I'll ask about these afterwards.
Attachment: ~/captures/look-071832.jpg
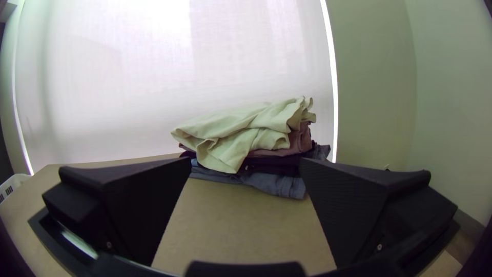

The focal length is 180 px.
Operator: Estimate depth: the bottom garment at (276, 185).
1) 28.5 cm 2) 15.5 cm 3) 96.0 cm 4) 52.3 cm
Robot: 1)
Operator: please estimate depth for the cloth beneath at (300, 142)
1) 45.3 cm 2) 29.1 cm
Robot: 2)
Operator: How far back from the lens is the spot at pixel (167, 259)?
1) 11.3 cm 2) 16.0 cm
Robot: 2)
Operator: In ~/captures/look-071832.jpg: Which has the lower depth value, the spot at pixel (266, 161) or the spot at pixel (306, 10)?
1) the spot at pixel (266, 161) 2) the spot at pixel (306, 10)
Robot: 1)
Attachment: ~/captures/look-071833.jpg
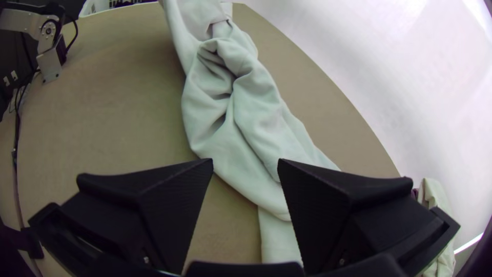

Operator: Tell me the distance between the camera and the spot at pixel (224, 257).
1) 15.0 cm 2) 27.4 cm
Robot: 1)
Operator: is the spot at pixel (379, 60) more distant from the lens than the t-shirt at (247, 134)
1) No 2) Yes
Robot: 2)
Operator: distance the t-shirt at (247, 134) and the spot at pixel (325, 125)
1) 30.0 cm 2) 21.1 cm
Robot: 2)
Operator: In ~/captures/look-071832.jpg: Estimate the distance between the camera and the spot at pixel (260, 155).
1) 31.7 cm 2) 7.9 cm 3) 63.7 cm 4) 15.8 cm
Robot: 1)
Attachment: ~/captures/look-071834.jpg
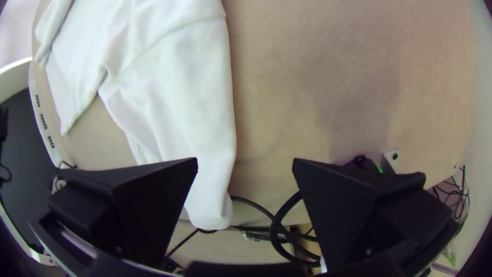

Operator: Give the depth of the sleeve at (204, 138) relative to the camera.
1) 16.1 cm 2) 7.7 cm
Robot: 1)
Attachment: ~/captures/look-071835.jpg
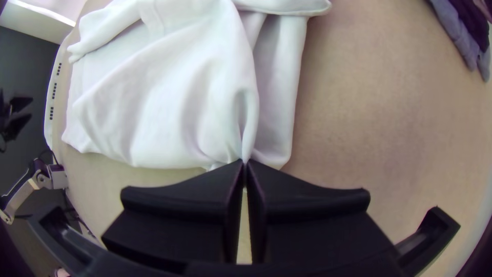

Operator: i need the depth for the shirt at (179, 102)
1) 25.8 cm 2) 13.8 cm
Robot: 2)
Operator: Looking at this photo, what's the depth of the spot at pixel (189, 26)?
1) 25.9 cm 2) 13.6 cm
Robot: 2)
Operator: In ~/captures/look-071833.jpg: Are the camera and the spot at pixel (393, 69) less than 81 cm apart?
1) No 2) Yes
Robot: 2)
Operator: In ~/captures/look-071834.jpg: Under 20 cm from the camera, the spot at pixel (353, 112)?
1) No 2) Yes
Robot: 2)
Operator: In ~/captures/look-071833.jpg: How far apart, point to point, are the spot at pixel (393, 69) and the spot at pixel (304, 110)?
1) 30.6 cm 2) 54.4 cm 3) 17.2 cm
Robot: 1)
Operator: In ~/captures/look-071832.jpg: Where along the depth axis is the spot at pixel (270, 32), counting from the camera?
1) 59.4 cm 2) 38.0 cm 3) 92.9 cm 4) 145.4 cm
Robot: 1)
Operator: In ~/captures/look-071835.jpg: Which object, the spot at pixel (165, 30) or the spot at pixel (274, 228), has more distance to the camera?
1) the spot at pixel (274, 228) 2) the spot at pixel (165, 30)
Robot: 2)
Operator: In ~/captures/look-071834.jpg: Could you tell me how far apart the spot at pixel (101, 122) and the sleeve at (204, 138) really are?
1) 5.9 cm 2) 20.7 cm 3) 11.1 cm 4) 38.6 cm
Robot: 2)
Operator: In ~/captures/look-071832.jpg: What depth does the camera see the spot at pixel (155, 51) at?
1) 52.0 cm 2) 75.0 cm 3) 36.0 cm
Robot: 1)
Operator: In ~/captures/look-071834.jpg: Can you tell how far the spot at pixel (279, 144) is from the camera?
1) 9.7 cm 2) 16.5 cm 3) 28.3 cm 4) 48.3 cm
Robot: 2)
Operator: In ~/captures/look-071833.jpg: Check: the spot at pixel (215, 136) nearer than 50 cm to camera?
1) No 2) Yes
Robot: 2)
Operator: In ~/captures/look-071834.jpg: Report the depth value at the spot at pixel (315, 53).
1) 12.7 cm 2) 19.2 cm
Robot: 1)
